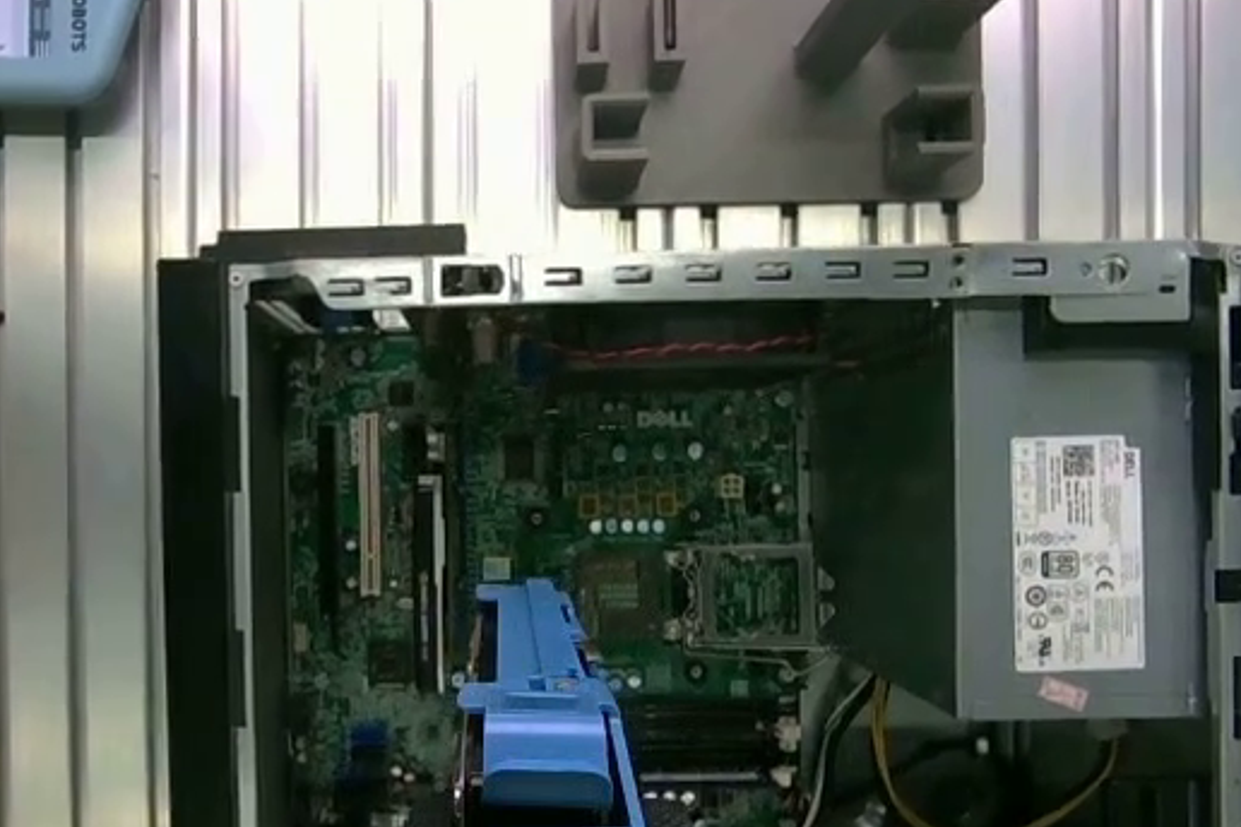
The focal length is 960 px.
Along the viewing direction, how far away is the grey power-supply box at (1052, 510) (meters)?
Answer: The camera is 0.313 meters from the grey power-supply box at (1052, 510).
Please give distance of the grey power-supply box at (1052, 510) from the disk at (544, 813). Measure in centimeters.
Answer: Around 26.0 centimeters.
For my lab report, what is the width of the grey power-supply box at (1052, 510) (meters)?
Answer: Probably around 0.149 meters.
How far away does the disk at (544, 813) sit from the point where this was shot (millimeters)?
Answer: I'd say 129 millimeters.
